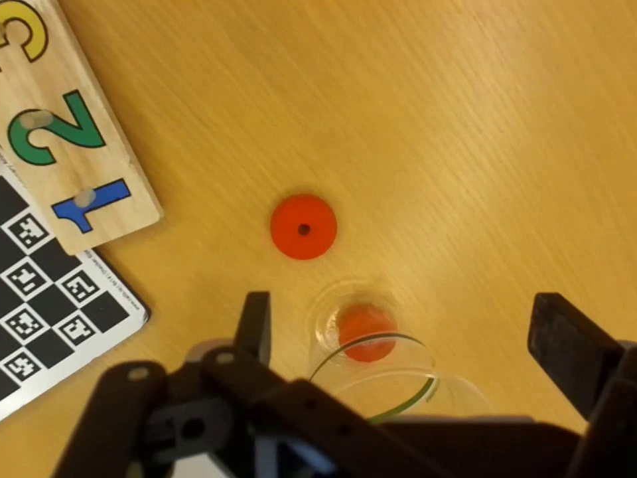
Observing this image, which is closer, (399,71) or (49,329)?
(399,71)

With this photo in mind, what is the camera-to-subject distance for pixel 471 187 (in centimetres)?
27.6

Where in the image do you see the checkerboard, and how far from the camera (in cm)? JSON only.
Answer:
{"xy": [0, 299], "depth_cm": 26.6}

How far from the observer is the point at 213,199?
0.268 meters

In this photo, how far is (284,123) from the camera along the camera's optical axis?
0.256 meters

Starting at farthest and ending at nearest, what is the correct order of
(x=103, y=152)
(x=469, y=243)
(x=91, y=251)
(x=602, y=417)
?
1. (x=469, y=243)
2. (x=91, y=251)
3. (x=103, y=152)
4. (x=602, y=417)

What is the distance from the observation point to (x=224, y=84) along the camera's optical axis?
0.247m

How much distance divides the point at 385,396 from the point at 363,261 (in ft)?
0.314

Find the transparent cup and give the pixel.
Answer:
(382, 376)

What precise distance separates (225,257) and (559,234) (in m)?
0.196

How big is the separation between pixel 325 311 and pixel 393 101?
12.8 centimetres

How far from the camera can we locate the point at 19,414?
1.004 feet

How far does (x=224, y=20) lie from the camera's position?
23.7cm

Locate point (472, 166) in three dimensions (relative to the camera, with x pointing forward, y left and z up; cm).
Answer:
(27.2, -8.5, 4.0)

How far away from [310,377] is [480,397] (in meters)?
0.116

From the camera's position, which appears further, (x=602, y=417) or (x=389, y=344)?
(x=389, y=344)

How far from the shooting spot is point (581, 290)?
0.999ft

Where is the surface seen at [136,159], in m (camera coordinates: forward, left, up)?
(0.248, 0.093, 0.041)

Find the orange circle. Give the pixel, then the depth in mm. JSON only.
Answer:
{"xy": [364, 322], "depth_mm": 289}

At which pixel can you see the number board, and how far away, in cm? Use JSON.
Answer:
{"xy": [30, 82], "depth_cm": 22.5}

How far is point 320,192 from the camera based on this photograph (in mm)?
271
